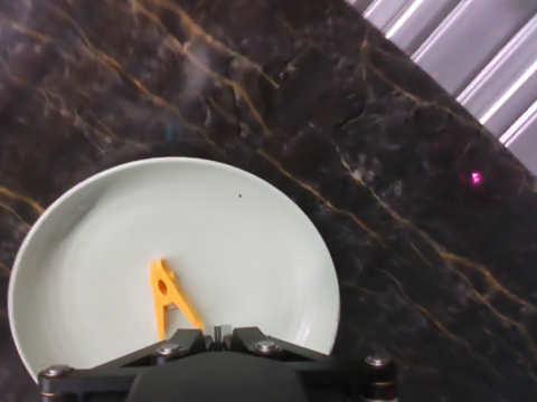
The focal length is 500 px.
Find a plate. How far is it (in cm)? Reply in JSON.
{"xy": [187, 211], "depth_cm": 31.2}
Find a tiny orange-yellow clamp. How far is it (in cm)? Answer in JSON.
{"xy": [168, 290], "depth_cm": 31.7}
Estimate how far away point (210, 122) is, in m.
0.302
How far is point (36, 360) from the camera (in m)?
0.314
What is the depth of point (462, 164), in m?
0.314
